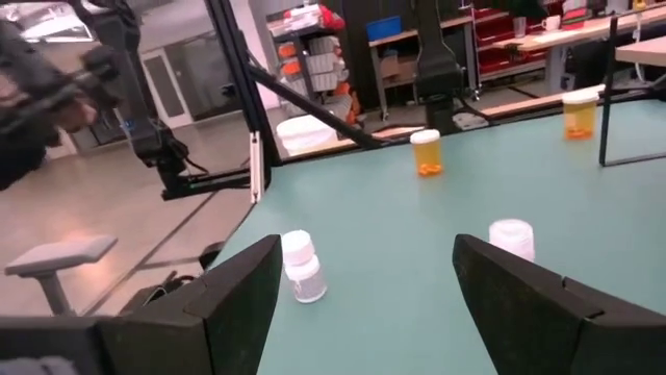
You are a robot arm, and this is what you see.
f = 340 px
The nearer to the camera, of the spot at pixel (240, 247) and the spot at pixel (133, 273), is the spot at pixel (240, 247).
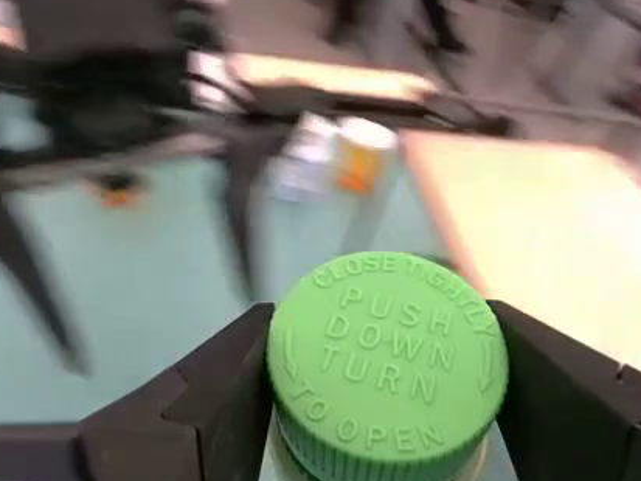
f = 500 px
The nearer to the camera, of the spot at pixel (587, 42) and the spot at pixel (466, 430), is the spot at pixel (466, 430).
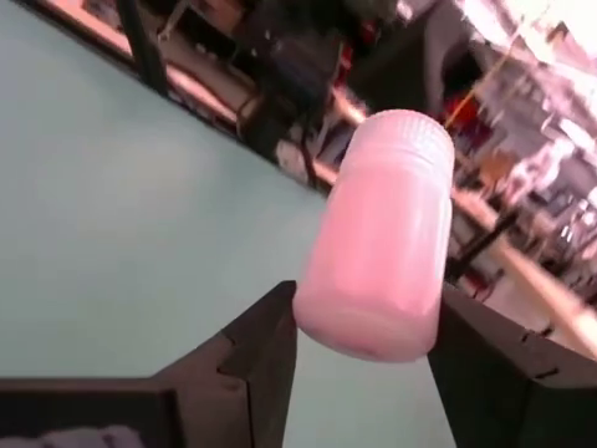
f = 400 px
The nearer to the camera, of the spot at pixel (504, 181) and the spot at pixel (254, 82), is the spot at pixel (254, 82).
